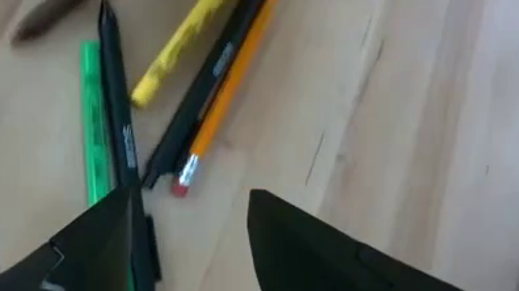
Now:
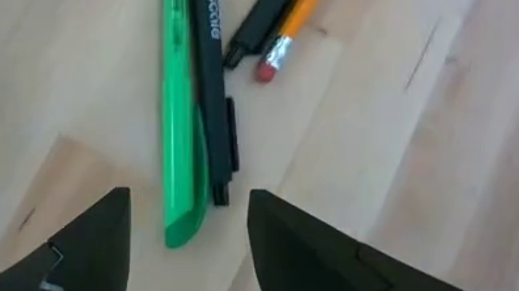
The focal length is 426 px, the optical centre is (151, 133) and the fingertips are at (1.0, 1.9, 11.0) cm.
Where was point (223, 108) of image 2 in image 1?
[143, 225]
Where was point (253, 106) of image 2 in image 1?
[171, 219]
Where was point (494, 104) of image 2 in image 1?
[381, 191]
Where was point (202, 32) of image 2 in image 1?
[121, 160]
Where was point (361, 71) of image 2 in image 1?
[264, 175]
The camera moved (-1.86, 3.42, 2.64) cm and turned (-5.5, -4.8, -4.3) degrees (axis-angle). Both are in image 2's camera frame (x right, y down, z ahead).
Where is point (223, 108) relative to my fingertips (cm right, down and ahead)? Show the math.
Match in image 1: (143, 225)
Lens distortion: small
Without the rotation = (143, 225) rotated by (5.5, 4.8, 4.3) degrees = (173, 184)
Disparity in y = 184 − 108 = 76 px
Pixels from centre = 184 − 133 = 51 px
Depth = (focal length × move down − pixels from centre × move ahead) ÷ disparity = (426 × 3.42 − 51 × 2.64) ÷ 76 = (1456.92 − 134.64) ÷ 76 = 1322.28 ÷ 76 = 17.4 cm
Right of the camera = (x − centre x) × depth ÷ focal length = (223 − 151) × 17.4 ÷ 426 = 2.9 cm
Down from the camera = (y − centre y) × depth ÷ focal length = (108 − 133) × 17.4 ÷ 426 = -1.0 cm
Offset = (right, down, depth) − fingertips = (2.9, -1.0, 17.4) − (1.0, 1.9, 11.0) = (1.9, -2.9, 6.4) cm
Between the fingers? no
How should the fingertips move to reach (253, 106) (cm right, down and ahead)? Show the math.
Match in image 1: (171, 219)
Lens distortion: small
Without the rotation = (171, 219) rotated by (5.5, 4.8, 4.3) degrees = (201, 180)
Disparity in y = 180 − 106 = 74 px
Pixels from centre = 180 − 133 = 47 px
Depth = (focal length × move down − pixels from centre × move ahead) ÷ disparity = (426 × 3.42 − 47 × 2.64) ÷ 74 = (1456.92 − 124.08) ÷ 74 = 1332.84 ÷ 74 = 18.0 cm
Right of the camera = (x − centre x) × depth ÷ focal length = (253 − 151) × 18.0 ÷ 426 = 4.3 cm
Down from the camera = (y − centre y) × depth ÷ focal length = (106 − 133) × 18.0 ÷ 426 = -1.1 cm
Offset = (right, down, depth) − fingertips = (4.3, -1.1, 18.0) − (1.0, 1.9, 11.0) = (3.3, -3.0, 7.0) cm
Between the fingers? no
